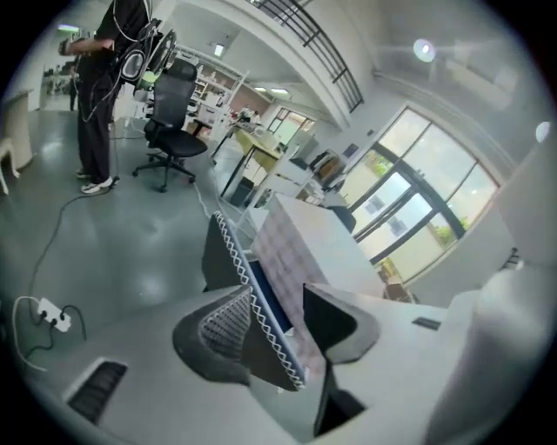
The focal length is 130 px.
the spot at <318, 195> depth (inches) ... 125.4
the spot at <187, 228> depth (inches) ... 38.5
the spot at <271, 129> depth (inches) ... 221.8
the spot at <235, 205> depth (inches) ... 61.8
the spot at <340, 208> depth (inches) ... 59.7
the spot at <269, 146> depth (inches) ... 51.2
